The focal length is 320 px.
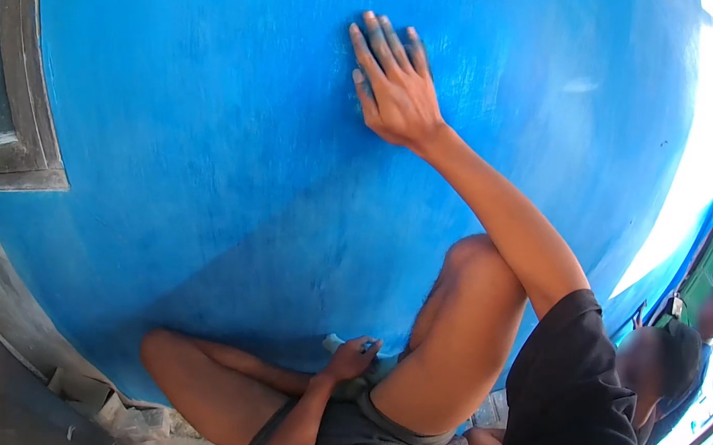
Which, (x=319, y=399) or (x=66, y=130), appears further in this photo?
(x=319, y=399)

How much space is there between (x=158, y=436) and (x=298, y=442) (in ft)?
2.410

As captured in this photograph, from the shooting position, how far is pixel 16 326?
1.742 ft

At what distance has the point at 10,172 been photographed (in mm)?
296

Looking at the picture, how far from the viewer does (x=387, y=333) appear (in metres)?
0.689

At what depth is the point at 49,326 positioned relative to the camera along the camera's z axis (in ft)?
1.807

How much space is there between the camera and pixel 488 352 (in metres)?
0.326

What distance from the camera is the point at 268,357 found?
63.6 centimetres

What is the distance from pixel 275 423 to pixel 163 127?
19.39 inches

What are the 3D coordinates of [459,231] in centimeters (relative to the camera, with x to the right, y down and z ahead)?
(18.1, 1.6, 53.2)

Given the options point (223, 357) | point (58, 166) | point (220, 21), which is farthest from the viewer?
point (223, 357)

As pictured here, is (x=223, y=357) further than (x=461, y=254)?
Yes

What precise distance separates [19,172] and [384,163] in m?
0.630

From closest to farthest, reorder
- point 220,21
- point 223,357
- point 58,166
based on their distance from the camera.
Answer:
point 220,21 → point 58,166 → point 223,357

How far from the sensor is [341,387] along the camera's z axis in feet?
1.832

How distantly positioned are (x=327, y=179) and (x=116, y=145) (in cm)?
30.9

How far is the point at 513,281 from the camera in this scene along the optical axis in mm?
306

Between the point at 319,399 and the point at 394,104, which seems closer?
the point at 394,104

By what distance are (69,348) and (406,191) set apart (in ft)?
3.455

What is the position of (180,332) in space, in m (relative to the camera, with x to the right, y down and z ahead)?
(-0.372, 0.245, 0.580)

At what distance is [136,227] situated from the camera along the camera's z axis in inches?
16.62

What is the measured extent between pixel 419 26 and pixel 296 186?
10.81 inches

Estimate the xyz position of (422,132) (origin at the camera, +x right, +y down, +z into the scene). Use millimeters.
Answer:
(82, -105, 361)
